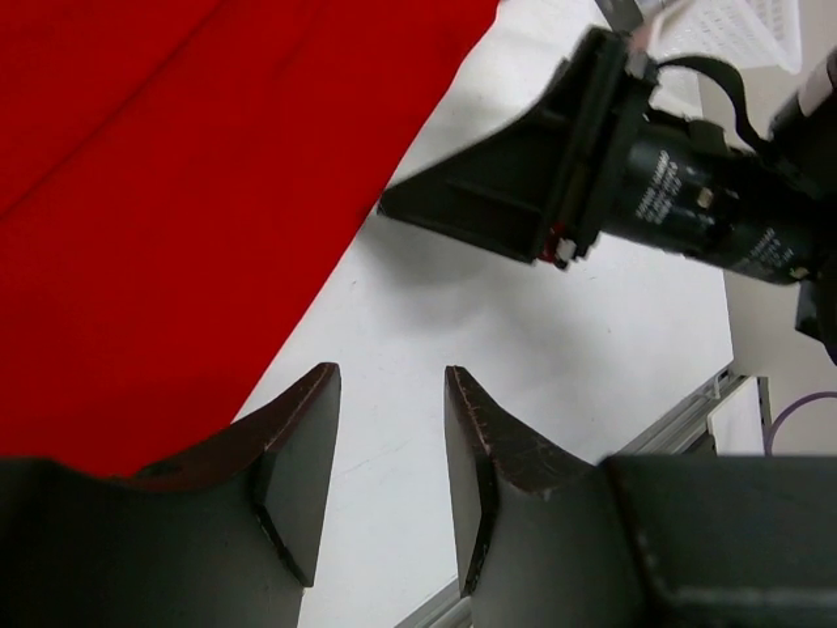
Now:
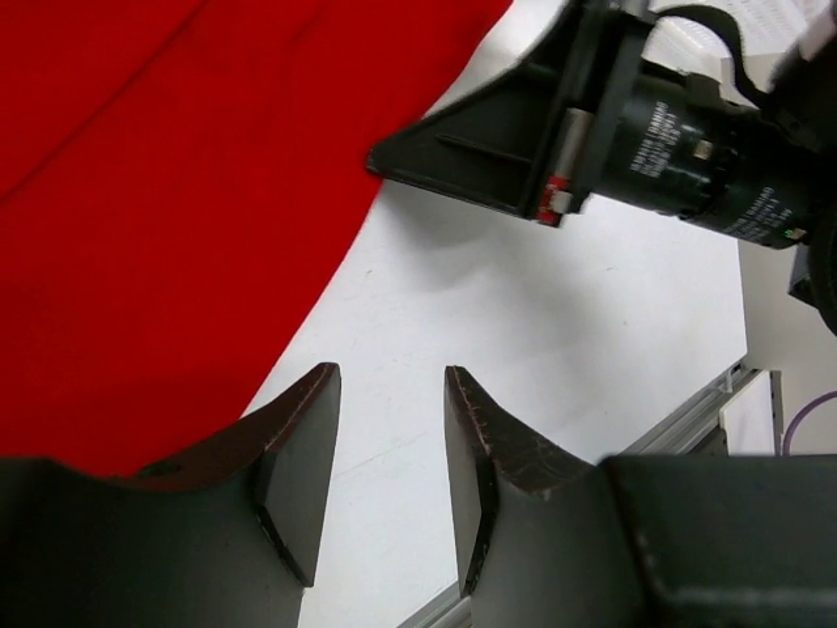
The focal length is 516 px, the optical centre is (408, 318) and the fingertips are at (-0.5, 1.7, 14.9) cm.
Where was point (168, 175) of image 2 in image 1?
[160, 193]
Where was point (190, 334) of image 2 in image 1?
[181, 344]
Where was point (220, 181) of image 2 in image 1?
[210, 198]
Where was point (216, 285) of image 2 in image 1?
[206, 298]
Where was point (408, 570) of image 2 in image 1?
[402, 573]
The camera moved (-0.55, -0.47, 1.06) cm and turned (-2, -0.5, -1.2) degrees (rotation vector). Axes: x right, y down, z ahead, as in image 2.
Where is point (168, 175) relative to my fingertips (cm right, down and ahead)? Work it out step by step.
In image 1: (160, 193)
Lens distortion: small
Corrected for the turn = (160, 193) rotated by (2, 0.5, 1.2) degrees = (166, 169)
Shift in y = 169 - 175 = -6 px, too small to triangulate
Depth by eye ≈ 19.3 cm
Right of the camera = (x - centre x) · depth / focal length = (168 - 408) · 19.3 / 516 = -9.0 cm
Down from the camera = (y - centre y) · depth / focal length = (175 - 318) · 19.3 / 516 = -5.3 cm
Offset = (right, down, depth) - fingertips = (-9.0, -5.3, 19.3) - (-0.5, 1.7, 14.9) = (-8.5, -7.0, 4.4) cm
Would closing now pinch that exact spot? no
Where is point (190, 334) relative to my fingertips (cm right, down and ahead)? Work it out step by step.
In image 1: (181, 344)
Lens distortion: small
Corrected for the turn = (181, 344) rotated by (2, 0.5, 1.2) degrees = (186, 321)
Shift in y = 321 - 334 = -13 px
Pixels from centre = 321 - 318 = 3 px
Depth = (focal length · move down - pixels from centre · move ahead) / shift = (516 · (-0.47) - 3 · 1.06) / (-13) = (-242.52 - 3.18) / (-13) = -245.7 / (-13) = 18.9 cm
Right of the camera = (x - centre x) · depth / focal length = (190 - 408) · 18.9 / 516 = -8.0 cm
Down from the camera = (y - centre y) · depth / focal length = (334 - 318) · 18.9 / 516 = 0.6 cm
Offset = (right, down, depth) - fingertips = (-8.0, 0.6, 18.9) - (-0.5, 1.7, 14.9) = (-7.5, -1.1, 4.0) cm
Would closing now pinch that exact spot? no
